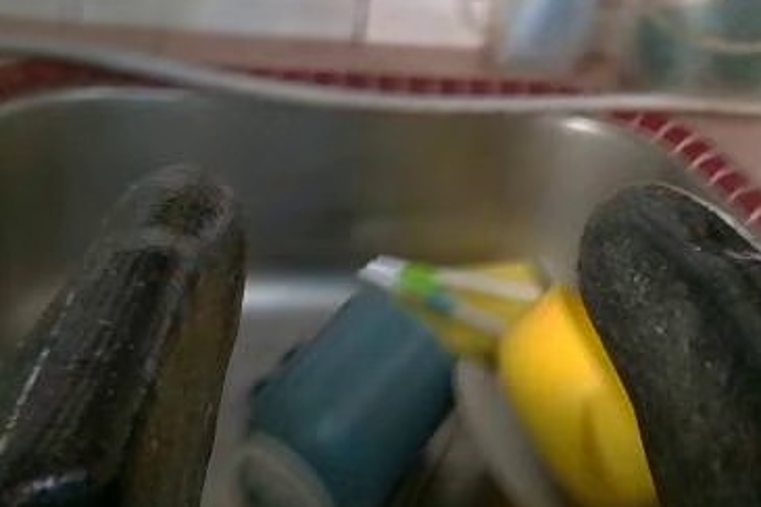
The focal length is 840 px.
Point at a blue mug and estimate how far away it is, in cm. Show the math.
Location: (347, 412)
Edge pixels: (282, 364), (407, 468)
Apparent size = sqrt((407 - 282)^2 + (468 - 364)^2) = 163 px
Actual size: about 7.9 cm
Depth = focal length * actual size / apparent size = 840 * 7.9 / 163 = 40.7 cm
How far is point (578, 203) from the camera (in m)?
0.531
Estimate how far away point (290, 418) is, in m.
0.399
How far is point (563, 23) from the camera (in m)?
0.525
